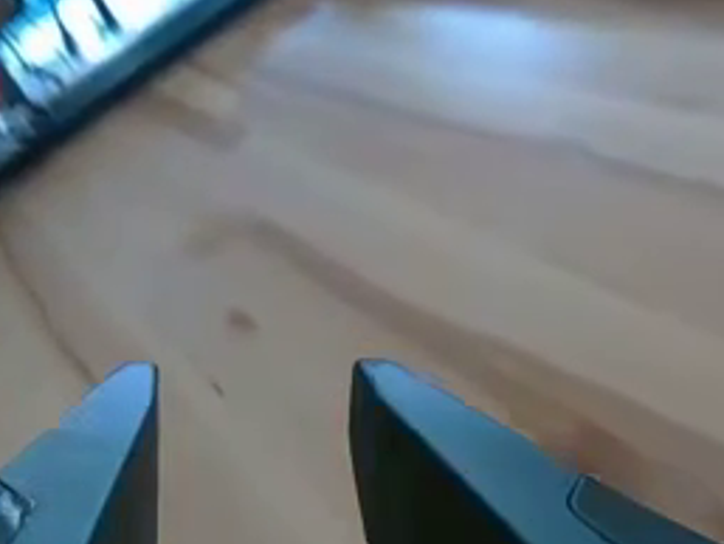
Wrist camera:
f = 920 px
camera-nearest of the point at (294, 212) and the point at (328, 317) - The point at (328, 317).
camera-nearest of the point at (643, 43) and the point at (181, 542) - The point at (181, 542).
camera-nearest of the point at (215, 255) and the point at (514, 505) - The point at (514, 505).
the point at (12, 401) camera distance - 0.435 m.
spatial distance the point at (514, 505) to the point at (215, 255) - 0.395 m.
